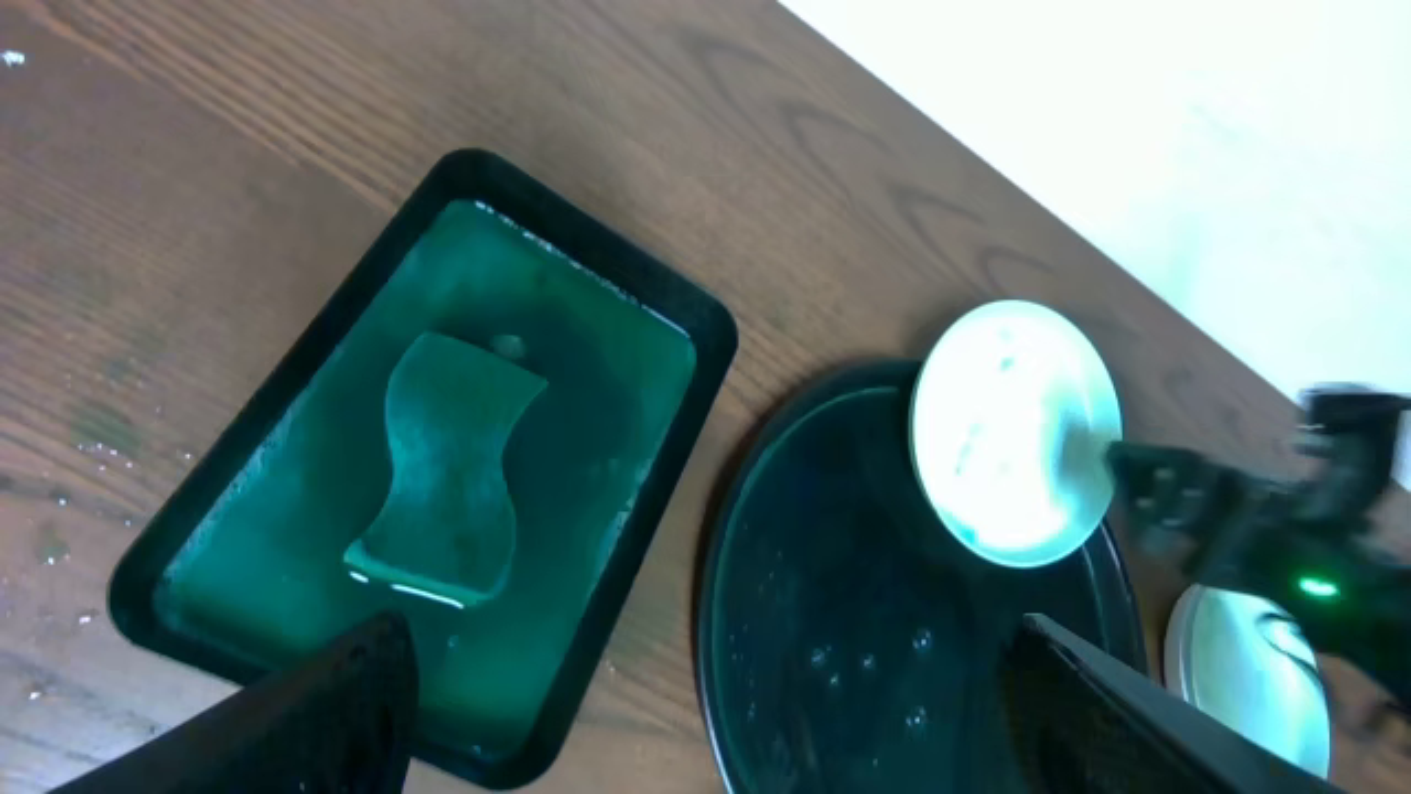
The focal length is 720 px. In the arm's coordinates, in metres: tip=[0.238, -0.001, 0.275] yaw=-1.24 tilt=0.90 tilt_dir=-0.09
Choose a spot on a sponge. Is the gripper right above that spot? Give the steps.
Sponge: pixel (433, 550)
Going straight down, the gripper lands at: (431, 648)
Offset right in the image: about -0.005 m
Offset up in the image: about 0.044 m
Image right, in the arm's axes = (cos(yaw), sin(yaw)) = (cos(-1.24), sin(-1.24)) = (0.325, -0.946)
Image up, in the arm's axes = (-sin(yaw), cos(yaw)) = (0.946, 0.325)
Move = offset right * image right + offset up * image up = -0.005 * (0.325, -0.946) + 0.044 * (0.946, 0.325) = (0.040, 0.019) m
New position = tip + move = (0.238, -0.001) + (0.040, 0.019) = (0.278, 0.018) m
Distance to move = sqrt(0.040^2 + 0.019^2) = 0.044 m
Lined up (within 0.02 m)? 0.044 >= 0.02, so no
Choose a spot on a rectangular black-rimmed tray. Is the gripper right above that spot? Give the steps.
Rectangular black-rimmed tray: pixel (472, 177)
Going straight down, the gripper lands at: (431, 648)
Offset right in the image: about -0.012 m (measured parallel to the ground, though from here the point appears right of the landing spot)
Offset up in the image: about 0.241 m
Image right, in the arm's axes = (cos(yaw), sin(yaw)) = (cos(-1.24), sin(-1.24)) = (0.325, -0.946)
Image up, in the arm's axes = (-sin(yaw), cos(yaw)) = (0.946, 0.325)
Move = offset right * image right + offset up * image up = -0.012 * (0.325, -0.946) + 0.241 * (0.946, 0.325) = (0.224, 0.090) m
New position = tip + move = (0.238, -0.001) + (0.224, 0.090) = (0.462, 0.089) m
Distance to move = sqrt(0.224^2 + 0.090^2) = 0.241 m
Lined up (within 0.02 m)? 0.241 >= 0.02, so no
